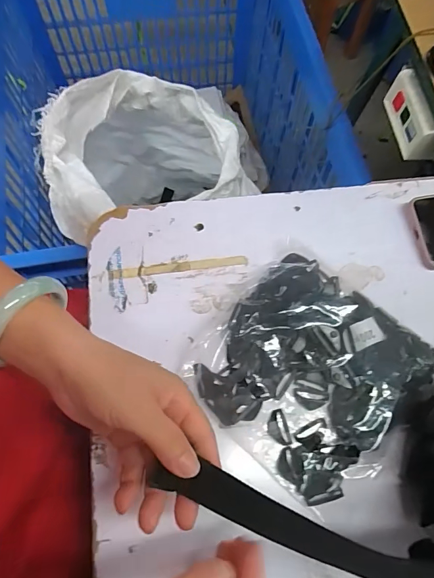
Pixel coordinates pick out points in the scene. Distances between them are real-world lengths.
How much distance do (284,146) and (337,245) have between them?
0.660 metres

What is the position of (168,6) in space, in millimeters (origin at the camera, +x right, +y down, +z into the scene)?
(-124, -716, 1008)

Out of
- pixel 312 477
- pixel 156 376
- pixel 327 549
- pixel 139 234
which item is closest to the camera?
pixel 327 549

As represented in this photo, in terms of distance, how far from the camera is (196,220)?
15.52 inches

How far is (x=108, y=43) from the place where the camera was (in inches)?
41.27

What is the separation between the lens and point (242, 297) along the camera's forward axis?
0.357 m

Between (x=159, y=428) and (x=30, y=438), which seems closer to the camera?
(x=159, y=428)

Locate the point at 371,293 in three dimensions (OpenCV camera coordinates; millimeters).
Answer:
(151, 4, 371)

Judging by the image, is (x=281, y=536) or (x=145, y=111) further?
(x=145, y=111)

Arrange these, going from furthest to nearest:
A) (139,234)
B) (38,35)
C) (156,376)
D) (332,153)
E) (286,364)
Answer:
(38,35) > (332,153) > (139,234) > (286,364) > (156,376)

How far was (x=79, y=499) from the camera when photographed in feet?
1.160

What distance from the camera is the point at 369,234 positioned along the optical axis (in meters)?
0.396

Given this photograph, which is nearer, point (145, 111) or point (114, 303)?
point (114, 303)

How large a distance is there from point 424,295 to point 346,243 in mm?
90

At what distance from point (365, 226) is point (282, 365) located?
0.178 meters

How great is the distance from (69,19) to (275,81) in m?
0.530

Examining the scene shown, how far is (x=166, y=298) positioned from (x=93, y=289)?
0.230 ft

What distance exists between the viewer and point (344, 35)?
4.847 feet

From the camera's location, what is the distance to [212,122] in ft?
1.899

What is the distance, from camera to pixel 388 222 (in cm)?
40.0

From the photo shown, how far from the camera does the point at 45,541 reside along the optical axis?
0.335 m

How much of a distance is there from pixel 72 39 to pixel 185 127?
587 millimetres

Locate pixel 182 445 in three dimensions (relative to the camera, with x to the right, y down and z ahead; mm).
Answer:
(-22, 100, 239)
